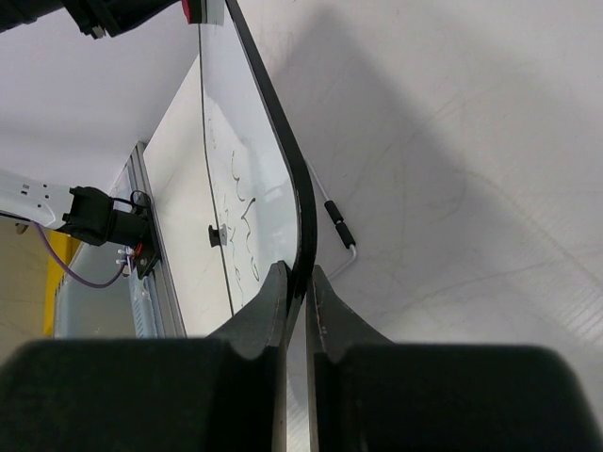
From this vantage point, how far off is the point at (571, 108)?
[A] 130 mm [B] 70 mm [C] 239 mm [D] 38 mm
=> C
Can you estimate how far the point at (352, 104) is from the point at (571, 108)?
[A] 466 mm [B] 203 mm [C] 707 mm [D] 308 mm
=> B
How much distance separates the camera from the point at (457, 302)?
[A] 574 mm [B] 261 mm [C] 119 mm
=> B
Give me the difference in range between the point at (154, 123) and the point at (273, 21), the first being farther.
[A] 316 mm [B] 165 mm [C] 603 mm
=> A
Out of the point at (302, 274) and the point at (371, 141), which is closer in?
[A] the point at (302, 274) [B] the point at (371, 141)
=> A
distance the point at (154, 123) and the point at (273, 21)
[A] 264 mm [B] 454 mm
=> B
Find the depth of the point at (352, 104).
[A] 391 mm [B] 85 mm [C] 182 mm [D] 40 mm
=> A
